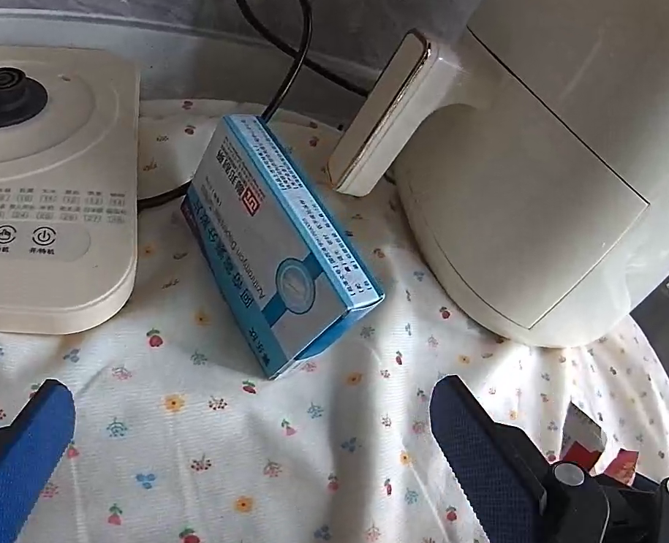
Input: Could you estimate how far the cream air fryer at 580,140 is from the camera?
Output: 19.3 cm.
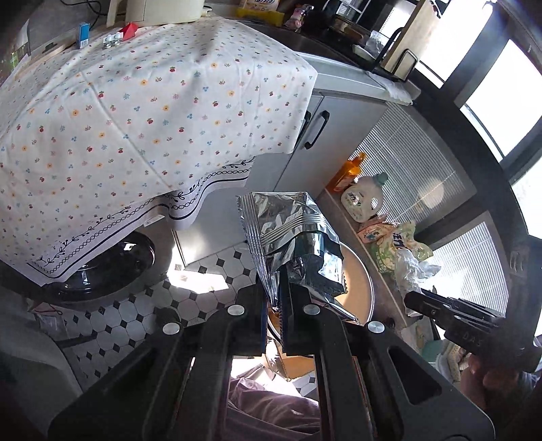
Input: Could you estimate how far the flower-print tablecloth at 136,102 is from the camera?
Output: 17.4 cm.
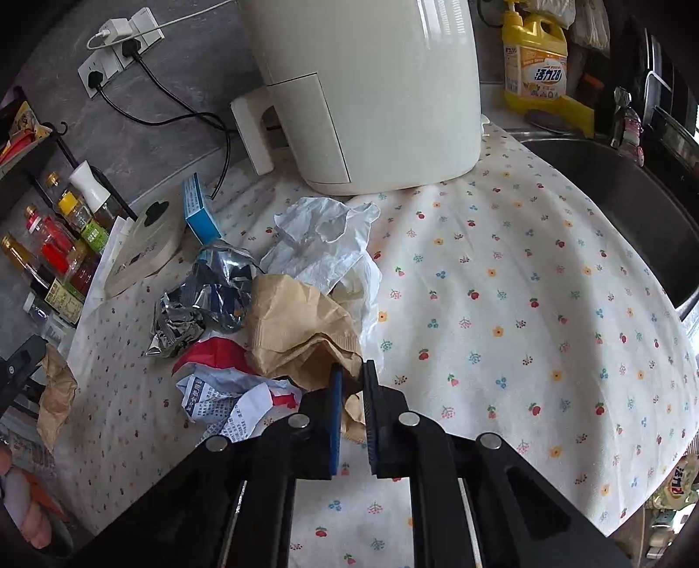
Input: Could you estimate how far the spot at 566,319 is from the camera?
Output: 13.4 cm.
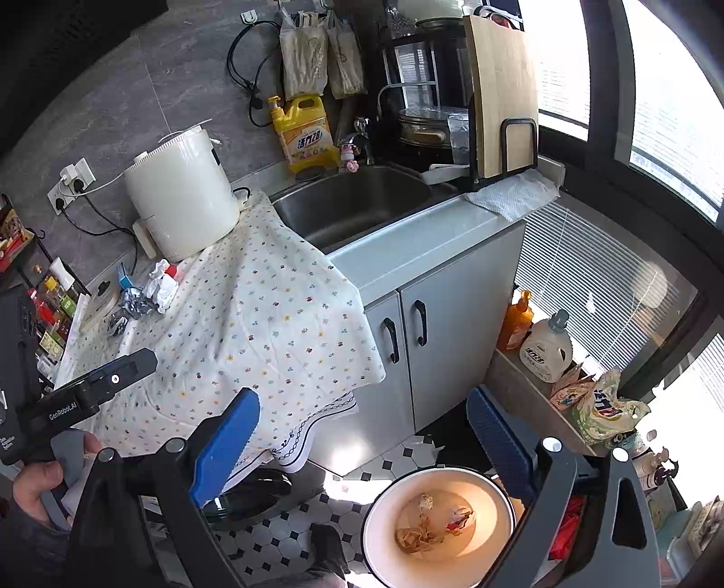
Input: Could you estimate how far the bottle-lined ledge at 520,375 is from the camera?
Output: 76.3 cm.
